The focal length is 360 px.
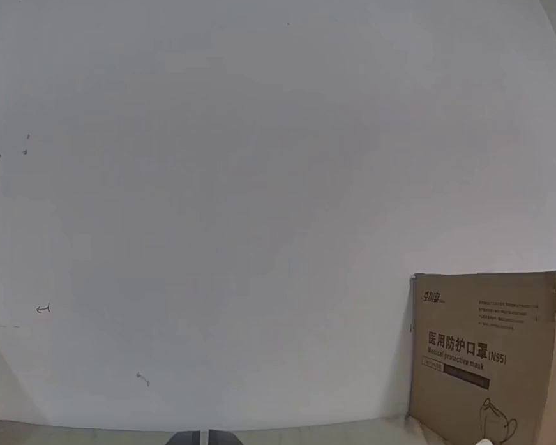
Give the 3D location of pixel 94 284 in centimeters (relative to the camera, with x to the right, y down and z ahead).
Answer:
(-56.9, 18.5, 101.9)

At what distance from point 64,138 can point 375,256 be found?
3.719ft

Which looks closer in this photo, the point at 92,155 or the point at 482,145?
the point at 92,155

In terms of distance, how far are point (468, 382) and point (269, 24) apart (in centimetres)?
137.8

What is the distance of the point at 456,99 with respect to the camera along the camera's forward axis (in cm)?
141.4

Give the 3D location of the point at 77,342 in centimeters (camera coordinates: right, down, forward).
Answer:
(-62.7, 37.1, 97.6)

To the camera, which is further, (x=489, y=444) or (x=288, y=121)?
(x=288, y=121)

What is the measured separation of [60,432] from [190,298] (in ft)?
1.997

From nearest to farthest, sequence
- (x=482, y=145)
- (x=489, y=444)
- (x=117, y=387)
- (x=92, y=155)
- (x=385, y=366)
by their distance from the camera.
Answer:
(x=489, y=444), (x=117, y=387), (x=92, y=155), (x=385, y=366), (x=482, y=145)

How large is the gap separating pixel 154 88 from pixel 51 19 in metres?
0.591

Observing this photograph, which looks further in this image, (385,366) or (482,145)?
(482,145)

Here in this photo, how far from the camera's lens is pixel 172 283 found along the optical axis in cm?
107.1

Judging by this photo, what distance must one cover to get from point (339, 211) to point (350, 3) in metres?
0.933

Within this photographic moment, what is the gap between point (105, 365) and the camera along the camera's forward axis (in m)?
0.983

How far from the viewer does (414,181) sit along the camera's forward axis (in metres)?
1.301

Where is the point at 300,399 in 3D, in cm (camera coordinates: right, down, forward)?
(9.2, 57.1, 109.5)

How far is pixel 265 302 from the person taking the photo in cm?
112.2

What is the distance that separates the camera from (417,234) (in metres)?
1.271

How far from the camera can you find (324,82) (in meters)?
1.295

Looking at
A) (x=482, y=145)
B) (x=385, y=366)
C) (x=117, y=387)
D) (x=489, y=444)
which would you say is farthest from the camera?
(x=482, y=145)

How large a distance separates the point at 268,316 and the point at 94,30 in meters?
1.233

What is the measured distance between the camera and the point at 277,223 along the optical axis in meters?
1.170

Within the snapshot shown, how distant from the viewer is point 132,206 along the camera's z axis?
3.556 feet
